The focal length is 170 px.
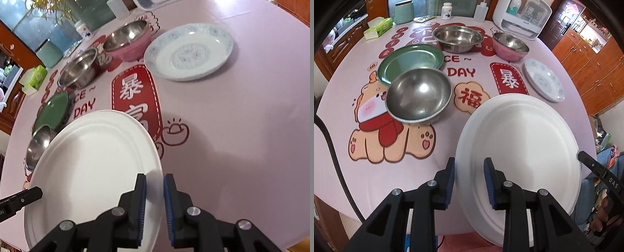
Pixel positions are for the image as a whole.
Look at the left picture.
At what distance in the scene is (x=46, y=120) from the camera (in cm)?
42.8

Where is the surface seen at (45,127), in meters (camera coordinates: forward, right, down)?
(0.319, -0.243, 0.001)

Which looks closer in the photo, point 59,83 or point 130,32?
point 130,32

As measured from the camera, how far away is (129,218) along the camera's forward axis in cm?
7.4

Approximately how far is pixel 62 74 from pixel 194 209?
0.510 meters

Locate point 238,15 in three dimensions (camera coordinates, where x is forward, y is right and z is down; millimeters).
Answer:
(332, 217, -292)

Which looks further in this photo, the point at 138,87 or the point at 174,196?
the point at 138,87

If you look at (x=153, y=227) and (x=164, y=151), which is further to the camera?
(x=164, y=151)

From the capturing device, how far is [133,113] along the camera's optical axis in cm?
30.1

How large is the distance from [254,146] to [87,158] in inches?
8.29

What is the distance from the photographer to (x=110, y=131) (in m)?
0.180

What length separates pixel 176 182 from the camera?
0.689ft

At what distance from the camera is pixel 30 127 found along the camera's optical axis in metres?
0.493

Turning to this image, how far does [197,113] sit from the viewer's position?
248 millimetres

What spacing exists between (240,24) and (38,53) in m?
0.819

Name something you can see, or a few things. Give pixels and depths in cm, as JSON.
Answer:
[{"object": "patterned plate", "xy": [189, 55], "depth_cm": 30.6}, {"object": "pink tablecloth", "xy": [277, 124], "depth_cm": 18.6}]

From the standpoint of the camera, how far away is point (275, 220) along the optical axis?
0.442ft

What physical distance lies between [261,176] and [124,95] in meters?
0.281
